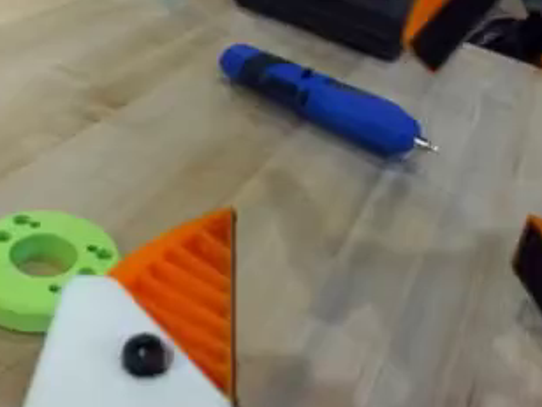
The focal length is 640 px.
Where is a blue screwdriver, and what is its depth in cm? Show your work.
Position in the image: (322, 97)
Edges: (221, 56), (432, 149)
Apparent span = √((432 - 221)² + (149 - 56)²) = 231 px
True span ≈ 22.3 cm
Depth = focal length · true span / apparent span = 640 · 22.3 / 231 = 61.8 cm
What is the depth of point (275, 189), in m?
0.511
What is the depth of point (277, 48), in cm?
74.8
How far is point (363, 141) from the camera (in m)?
0.579
